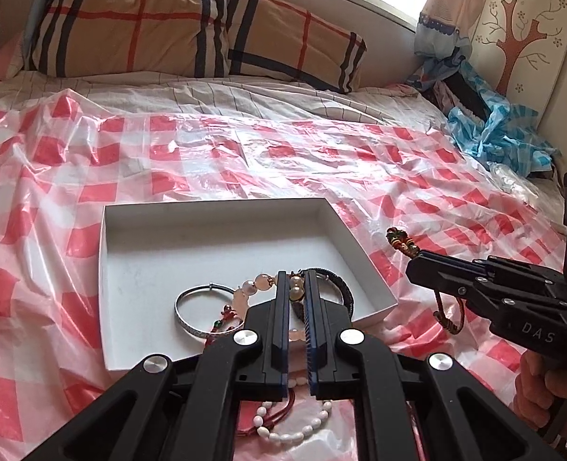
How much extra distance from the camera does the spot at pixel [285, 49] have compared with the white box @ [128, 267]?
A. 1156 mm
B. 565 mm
B
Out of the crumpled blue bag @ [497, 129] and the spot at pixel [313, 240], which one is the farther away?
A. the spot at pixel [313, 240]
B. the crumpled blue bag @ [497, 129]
B
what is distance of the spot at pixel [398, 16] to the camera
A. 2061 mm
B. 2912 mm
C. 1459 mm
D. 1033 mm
D
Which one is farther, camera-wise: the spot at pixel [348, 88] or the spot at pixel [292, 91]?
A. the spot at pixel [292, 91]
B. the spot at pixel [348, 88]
B
